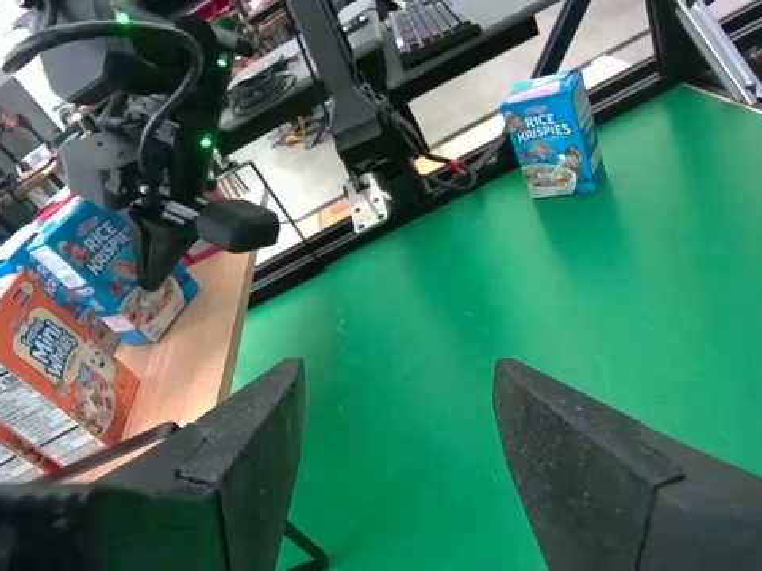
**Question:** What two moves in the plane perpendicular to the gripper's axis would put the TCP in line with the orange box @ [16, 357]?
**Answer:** The gripper should go 0.218 metres to the left and 0.090 metres down.

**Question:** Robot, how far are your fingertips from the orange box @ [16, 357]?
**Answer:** I estimate 0.299 metres.

